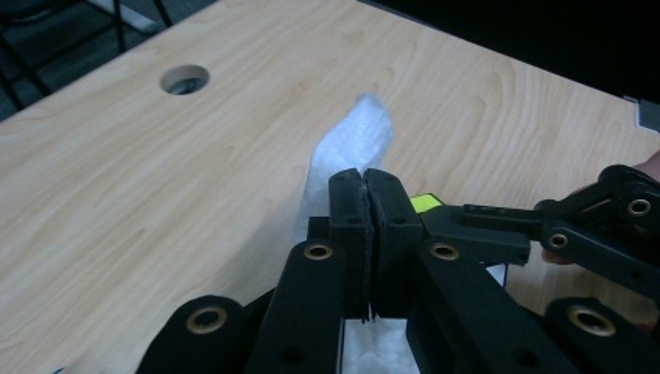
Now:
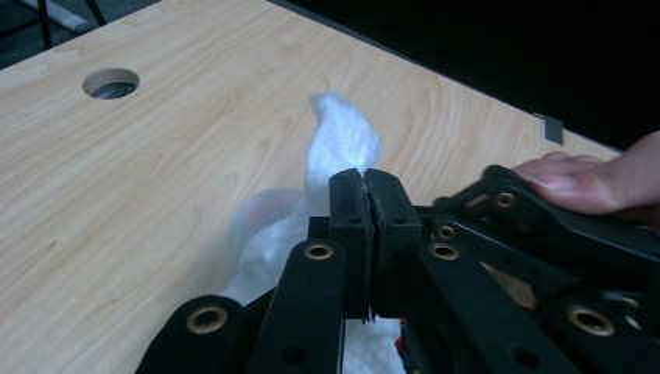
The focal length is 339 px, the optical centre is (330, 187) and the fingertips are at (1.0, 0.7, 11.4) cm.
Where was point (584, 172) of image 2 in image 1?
out of view
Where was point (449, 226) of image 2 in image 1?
[562, 234]
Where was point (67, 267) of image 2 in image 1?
[154, 253]
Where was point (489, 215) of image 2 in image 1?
[611, 223]
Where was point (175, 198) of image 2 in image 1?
[246, 189]
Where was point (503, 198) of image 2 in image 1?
[636, 205]
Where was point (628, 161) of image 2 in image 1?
out of view
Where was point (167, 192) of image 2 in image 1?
[239, 183]
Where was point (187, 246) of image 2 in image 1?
[259, 237]
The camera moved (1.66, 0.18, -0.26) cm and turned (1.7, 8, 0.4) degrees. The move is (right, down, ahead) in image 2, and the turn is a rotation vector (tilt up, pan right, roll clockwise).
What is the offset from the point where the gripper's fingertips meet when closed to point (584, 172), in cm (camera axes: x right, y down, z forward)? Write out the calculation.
In image 1: out of view, so can't triangulate
Depth ≈ 11.5 cm
Right of the camera = (x - centre x) · depth / focal length = (584 - 330) · 11.5 / 339 = 8.6 cm
Down from the camera = (y - centre y) · depth / focal length = (172 - 187) · 11.5 / 339 = -0.5 cm
Offset = (right, down, depth) - fingertips = (8.6, -0.5, 11.5) - (1.0, 0.7, 11.4) = (7.6, -1.2, 0.1) cm
Between the fingers? no
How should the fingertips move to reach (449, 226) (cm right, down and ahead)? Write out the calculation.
In image 1: (562, 234)
Lens distortion: small
Without the rotation = (562, 234) rotated by (-1.7, -8, -0.4) degrees = (499, 239)
Shift in x = 499 - 449 = 50 px
Pixels from centre = 499 - 330 = 169 px
Depth = (focal length · move right - pixels from centre · move ahead) / shift = (339 · 1.66 - 169 · (-0.26)) / 50 = (562.74 - (-43.94)) / 50 = 606.68 / 50 = 12.1 cm
Right of the camera = (x - centre x) · depth / focal length = (449 - 330) · 12.1 / 339 = 4.2 cm
Down from the camera = (y - centre y) · depth / focal length = (226 - 187) · 12.1 / 339 = 1.4 cm
Offset = (right, down, depth) - fingertips = (4.2, 1.4, 12.1) - (1.0, 0.7, 11.4) = (3.2, 0.7, 0.7) cm
Between the fingers? maybe
